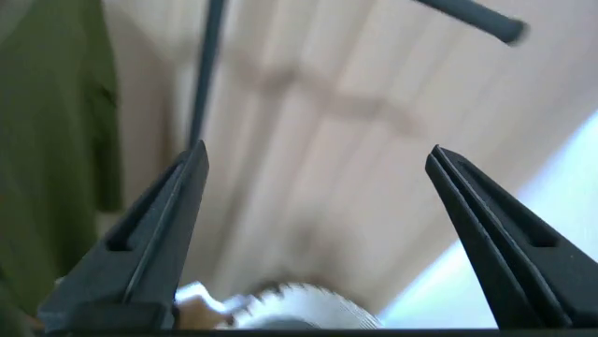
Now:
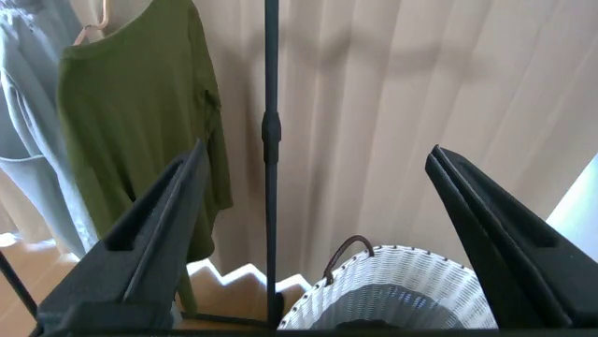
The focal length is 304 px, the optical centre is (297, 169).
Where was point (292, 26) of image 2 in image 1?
[233, 43]
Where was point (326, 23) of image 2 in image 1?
[273, 49]
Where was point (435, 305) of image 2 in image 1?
out of view
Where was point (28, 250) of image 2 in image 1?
out of view
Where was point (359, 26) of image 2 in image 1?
[308, 60]
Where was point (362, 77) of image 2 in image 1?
[301, 111]
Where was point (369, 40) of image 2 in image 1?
[316, 77]
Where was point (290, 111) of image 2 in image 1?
[216, 131]
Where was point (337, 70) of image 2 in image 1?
[277, 99]
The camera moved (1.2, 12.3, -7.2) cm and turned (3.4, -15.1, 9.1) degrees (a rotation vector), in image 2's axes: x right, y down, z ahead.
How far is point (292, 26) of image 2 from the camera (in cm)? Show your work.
In image 1: (233, 43)
Lens distortion: small
Corrected for the turn = (233, 43) rotated by (-3.4, 15.1, -9.1) degrees = (298, 72)
Parallax in y = 72 - 26 = 46 px
Pixels from centre = 72 - 169 = -97 px
Depth = (focal length * move down - pixels from centre * move ahead) / parallax = (304 * 12.3 - (-97) * (-7.2)) / 46 = (3739.2 - 698.4) / 46 = 3040.8 / 46 = 66.1 cm
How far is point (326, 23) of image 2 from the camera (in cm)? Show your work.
In image 1: (273, 49)
Lens distortion: small
Corrected for the turn = (273, 49) rotated by (-3.4, 15.1, -9.1) degrees = (336, 68)
Parallax in y = 68 - 23 = 45 px
Pixels from centre = 68 - 169 = -101 px
Depth = (focal length * move down - pixels from centre * move ahead) / parallax = (304 * 12.3 - (-101) * (-7.2)) / 45 = (3739.2 - 727.2) / 45 = 3012 / 45 = 66.9 cm
